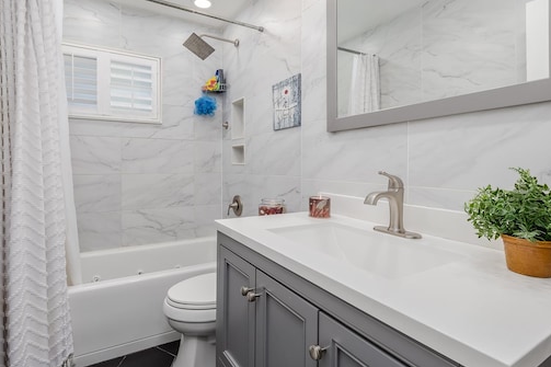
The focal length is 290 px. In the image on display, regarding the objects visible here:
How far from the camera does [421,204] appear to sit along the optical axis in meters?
1.08

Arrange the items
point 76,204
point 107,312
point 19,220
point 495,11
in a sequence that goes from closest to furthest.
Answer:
1. point 495,11
2. point 19,220
3. point 107,312
4. point 76,204

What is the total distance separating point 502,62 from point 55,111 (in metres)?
1.94

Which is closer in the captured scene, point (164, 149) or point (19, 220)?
point (19, 220)

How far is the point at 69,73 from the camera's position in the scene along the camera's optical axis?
2.11m

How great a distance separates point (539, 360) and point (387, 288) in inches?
8.6

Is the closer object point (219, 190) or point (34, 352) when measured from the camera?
point (34, 352)

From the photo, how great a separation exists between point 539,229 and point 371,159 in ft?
2.09

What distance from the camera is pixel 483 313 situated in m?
0.51

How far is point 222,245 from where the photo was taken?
1.15 m

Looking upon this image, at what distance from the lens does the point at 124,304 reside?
5.66 ft

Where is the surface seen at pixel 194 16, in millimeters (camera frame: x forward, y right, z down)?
(2440, -713, -1456)

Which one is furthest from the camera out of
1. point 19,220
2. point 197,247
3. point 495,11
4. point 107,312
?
point 197,247

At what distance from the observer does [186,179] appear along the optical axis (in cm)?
263

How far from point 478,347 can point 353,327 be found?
0.78ft

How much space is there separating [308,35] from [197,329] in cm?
164

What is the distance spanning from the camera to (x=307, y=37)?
1.56 m

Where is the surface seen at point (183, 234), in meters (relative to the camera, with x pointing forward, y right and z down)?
(2.65, -0.86, 0.47)

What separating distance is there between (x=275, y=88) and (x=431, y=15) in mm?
1041

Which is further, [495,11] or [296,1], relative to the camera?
[296,1]

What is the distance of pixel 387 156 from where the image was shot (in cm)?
118

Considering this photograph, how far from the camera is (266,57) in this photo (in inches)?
80.0

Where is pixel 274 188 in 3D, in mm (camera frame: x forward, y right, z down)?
(2001, -14, 34)
